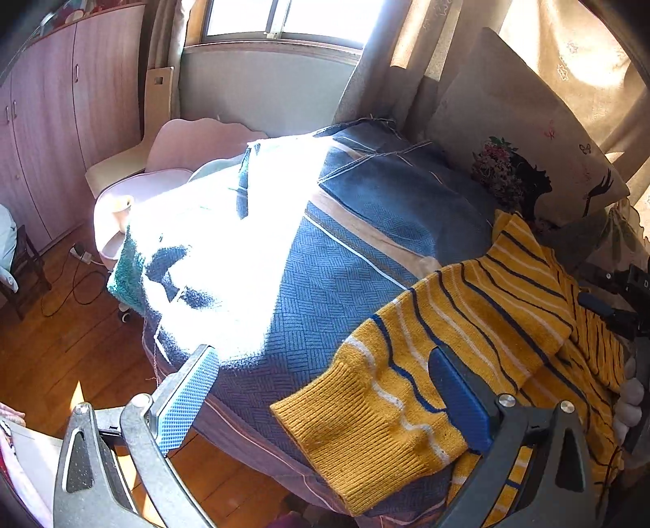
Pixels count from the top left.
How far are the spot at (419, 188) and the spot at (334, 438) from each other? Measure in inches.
My estimate is 12.3 inches.
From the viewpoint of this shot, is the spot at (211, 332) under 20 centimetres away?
Yes
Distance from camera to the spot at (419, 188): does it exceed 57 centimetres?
No
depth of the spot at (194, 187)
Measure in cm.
Approximately 21.7 centimetres.
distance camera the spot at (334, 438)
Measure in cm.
About 9.7 centimetres from the camera.
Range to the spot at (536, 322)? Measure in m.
Around 0.150 metres.
